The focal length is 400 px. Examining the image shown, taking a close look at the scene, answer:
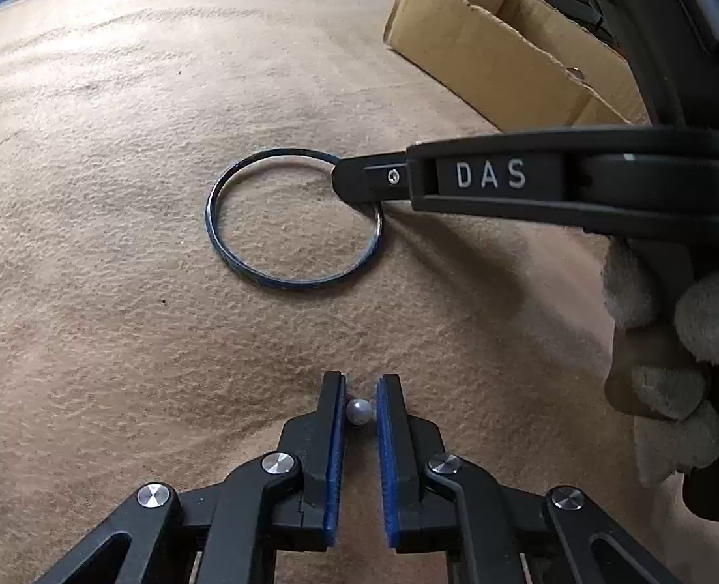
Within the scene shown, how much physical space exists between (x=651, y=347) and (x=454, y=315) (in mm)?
76

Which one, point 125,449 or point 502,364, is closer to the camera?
point 125,449

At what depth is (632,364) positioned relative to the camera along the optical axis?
9.5 centimetres

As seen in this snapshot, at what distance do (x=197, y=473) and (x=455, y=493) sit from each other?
74 mm

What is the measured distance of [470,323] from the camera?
5.94 inches

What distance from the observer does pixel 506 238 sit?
0.180 meters

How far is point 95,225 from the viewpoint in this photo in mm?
131

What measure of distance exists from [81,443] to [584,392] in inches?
7.41

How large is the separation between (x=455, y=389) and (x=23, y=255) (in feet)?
0.564

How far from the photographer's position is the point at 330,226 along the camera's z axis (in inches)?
6.19

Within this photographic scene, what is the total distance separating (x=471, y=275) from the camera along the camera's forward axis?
163 millimetres

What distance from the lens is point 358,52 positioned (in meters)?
0.239

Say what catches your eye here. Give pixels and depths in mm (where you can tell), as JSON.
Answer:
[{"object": "small white pearl earring", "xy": [358, 410], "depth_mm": 120}, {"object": "thin dark blue bangle", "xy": [250, 271]}]

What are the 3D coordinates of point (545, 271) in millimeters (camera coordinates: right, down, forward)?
(88, -9, 177)

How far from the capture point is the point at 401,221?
0.168 meters

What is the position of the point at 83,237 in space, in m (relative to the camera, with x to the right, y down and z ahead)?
(-0.106, -0.020, 0.127)

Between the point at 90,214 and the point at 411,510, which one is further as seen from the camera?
the point at 90,214

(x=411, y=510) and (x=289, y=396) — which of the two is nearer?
(x=411, y=510)
